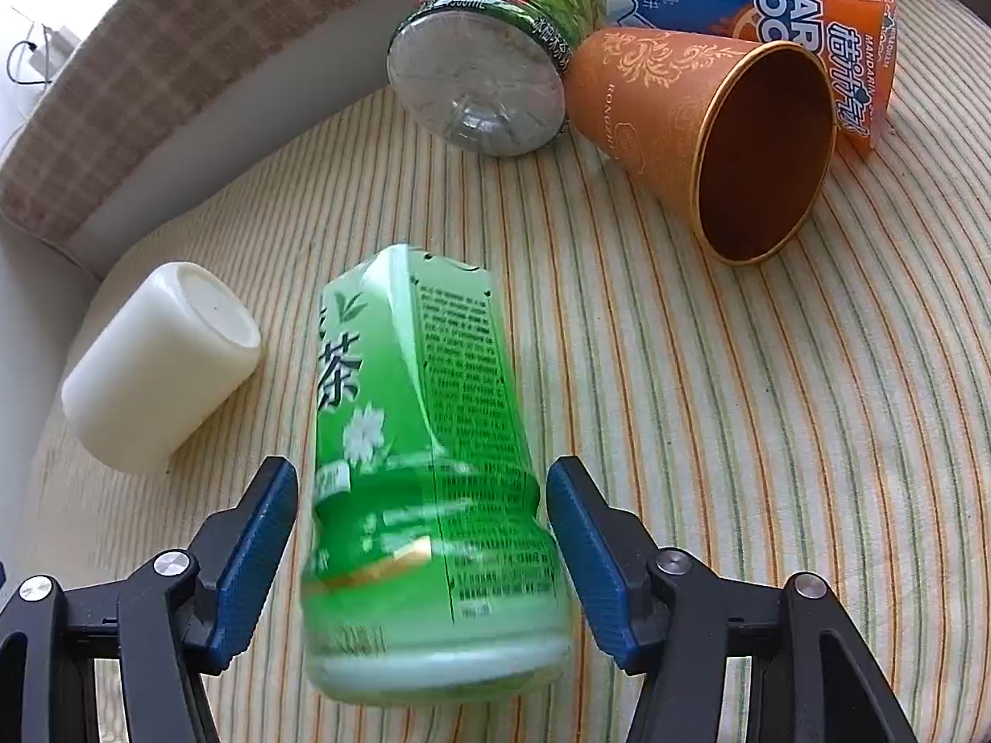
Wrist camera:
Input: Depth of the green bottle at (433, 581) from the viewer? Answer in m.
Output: The depth is 0.085 m.
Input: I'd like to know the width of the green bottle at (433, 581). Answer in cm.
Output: 5.1 cm, roughly.
